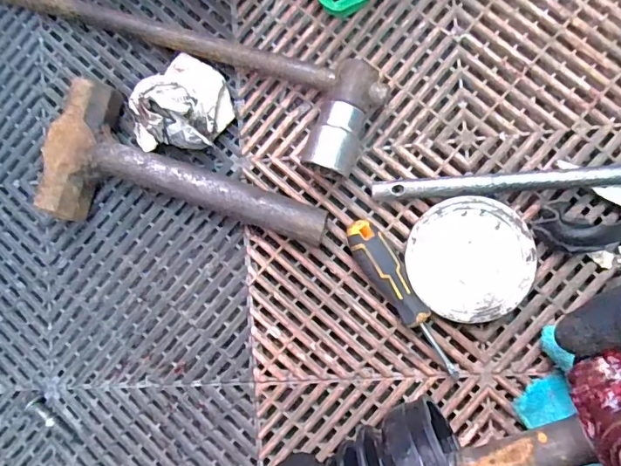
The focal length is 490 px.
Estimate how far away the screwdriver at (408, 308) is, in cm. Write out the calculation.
Opposite edges: (351, 223), (458, 377)
Actual size parallel to the image plane ≈ 15.7 cm
Size in the image = sqrt((458 - 351)^2 + (377 - 223)^2) = 188 px
Depth = focal length * actual size / size in the image = 490 * 15.7 / 188 = 40.9 cm
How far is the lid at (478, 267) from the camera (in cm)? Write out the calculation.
Opposite edges: (404, 260), (538, 260)
Actual size parallel to the image plane ≈ 11.3 cm
Size in the image = 538 - 404 = 134 px
Depth = focal length * actual size / size in the image = 490 * 11.3 / 134 = 41.3 cm
